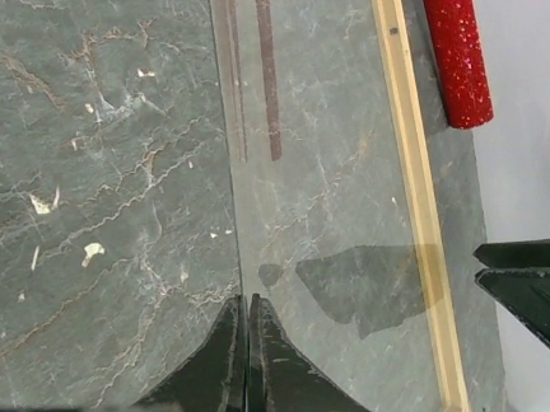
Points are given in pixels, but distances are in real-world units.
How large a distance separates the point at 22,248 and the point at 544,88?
0.577 m

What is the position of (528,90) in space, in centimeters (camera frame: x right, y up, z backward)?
(27.1, 12.2, -60.7)

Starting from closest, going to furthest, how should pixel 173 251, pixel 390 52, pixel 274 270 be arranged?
pixel 173 251, pixel 274 270, pixel 390 52

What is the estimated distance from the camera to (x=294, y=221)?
0.989 ft

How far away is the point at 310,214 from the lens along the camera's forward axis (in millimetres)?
316

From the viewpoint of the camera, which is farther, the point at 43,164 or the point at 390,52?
the point at 390,52

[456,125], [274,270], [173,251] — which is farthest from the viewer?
[456,125]

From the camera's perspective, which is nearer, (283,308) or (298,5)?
(283,308)

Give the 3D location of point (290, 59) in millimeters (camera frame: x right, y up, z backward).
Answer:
(9, 82, -315)

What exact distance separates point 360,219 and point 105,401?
0.221m

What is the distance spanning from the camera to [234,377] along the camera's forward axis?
0.090 meters

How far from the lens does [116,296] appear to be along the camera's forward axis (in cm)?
20.0

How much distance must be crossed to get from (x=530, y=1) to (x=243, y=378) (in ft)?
2.017

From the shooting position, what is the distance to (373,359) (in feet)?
1.184

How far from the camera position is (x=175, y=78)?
0.784 feet

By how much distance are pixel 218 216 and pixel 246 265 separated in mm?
29

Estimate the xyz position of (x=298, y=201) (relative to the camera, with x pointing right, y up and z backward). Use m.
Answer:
(0.013, 0.002, -0.307)

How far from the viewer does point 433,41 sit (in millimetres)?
503

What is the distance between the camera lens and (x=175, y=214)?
230 millimetres

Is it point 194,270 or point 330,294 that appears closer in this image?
point 194,270

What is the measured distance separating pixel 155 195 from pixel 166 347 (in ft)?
0.202

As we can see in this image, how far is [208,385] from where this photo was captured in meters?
0.086

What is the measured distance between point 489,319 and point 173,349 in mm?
461
